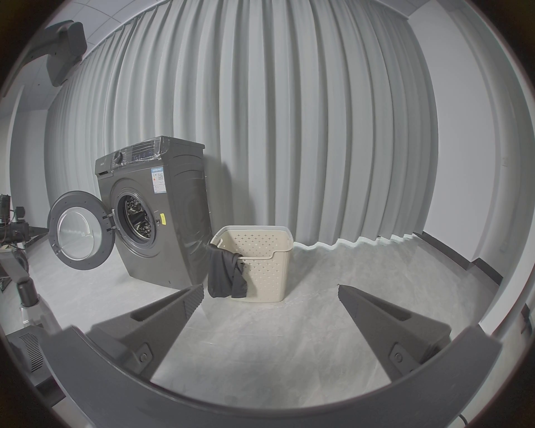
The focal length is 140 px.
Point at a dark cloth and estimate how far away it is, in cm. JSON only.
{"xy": [225, 269], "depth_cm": 59.0}
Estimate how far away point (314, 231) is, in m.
1.191
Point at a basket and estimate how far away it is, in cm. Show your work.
Position in the image: (264, 247)
Opposite edges: (251, 302), (252, 226)
Apparent size = √((252 − 251)² + (302 − 226)²) = 76 px
Real size ≈ 42.2 cm
Depth = focal length × real size ÷ apparent size = 140 × 42.2 ÷ 76 = 77.7 cm
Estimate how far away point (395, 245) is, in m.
1.144
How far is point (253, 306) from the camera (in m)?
0.686
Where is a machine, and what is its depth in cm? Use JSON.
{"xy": [153, 205], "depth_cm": 56.5}
